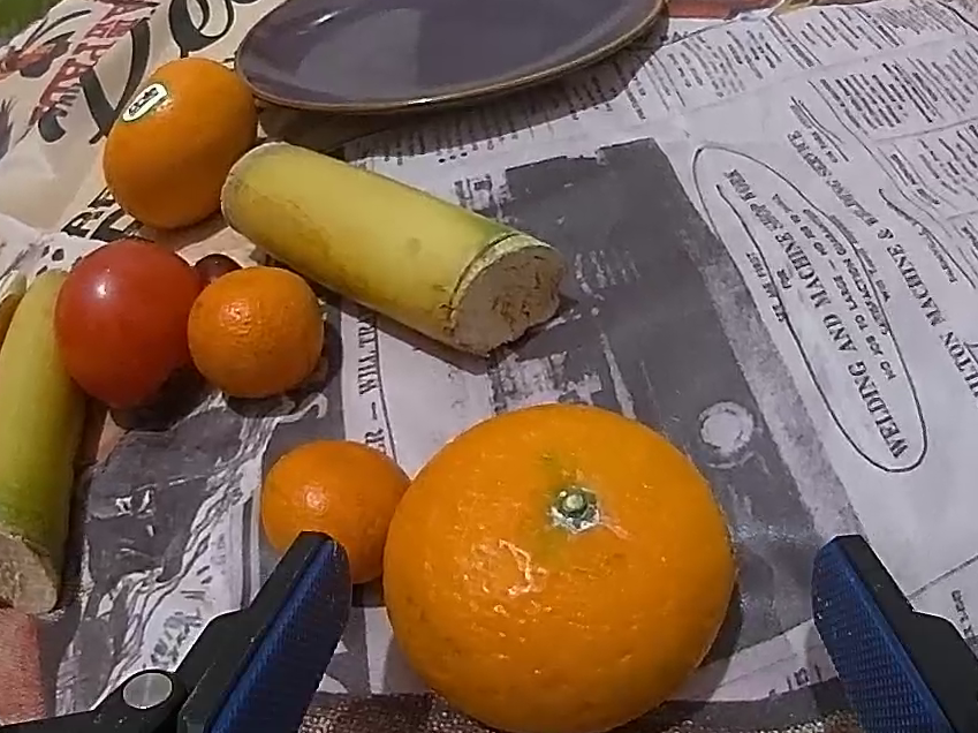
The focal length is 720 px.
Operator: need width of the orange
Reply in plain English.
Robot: Roughly 6.0 centimetres.
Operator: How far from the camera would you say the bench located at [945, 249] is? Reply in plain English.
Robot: The depth is 18.8 centimetres.
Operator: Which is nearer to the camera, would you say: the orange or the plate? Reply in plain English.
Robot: I'd say the orange.
